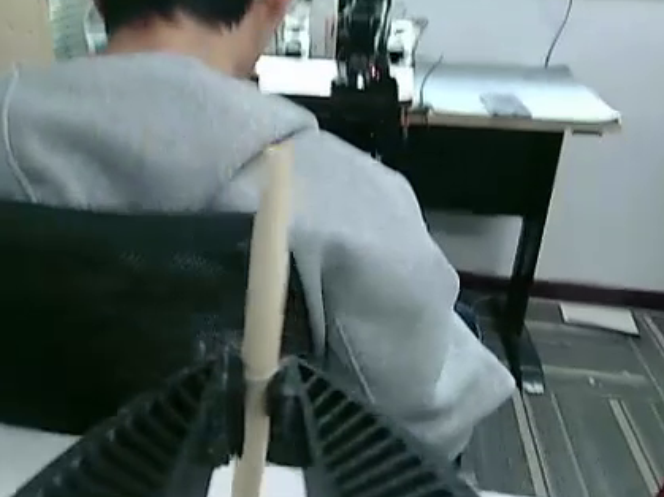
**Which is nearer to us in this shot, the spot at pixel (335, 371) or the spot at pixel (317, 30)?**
The closer one is the spot at pixel (335, 371).

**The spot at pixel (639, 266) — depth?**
The depth is 215.8 centimeters.

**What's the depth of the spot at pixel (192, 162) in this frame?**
The depth is 48.2 centimeters.

